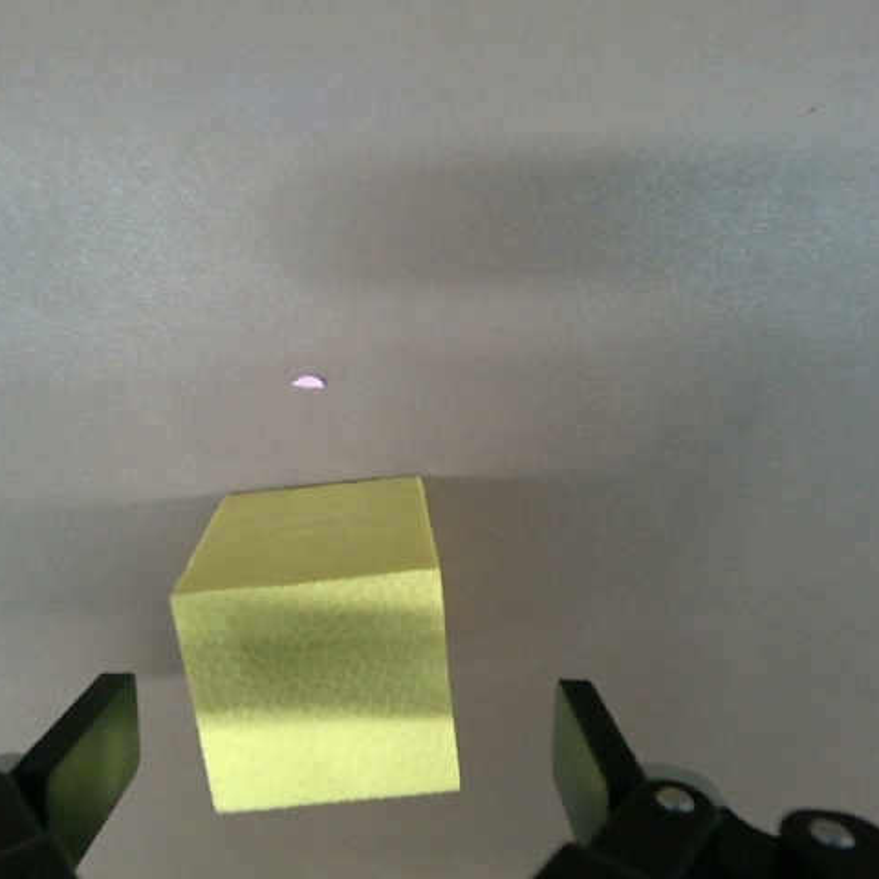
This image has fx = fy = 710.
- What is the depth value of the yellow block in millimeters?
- Approximately 157 millimeters.
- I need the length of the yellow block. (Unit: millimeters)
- Approximately 84 millimeters.
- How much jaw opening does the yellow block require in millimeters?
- Approximately 59 millimeters.
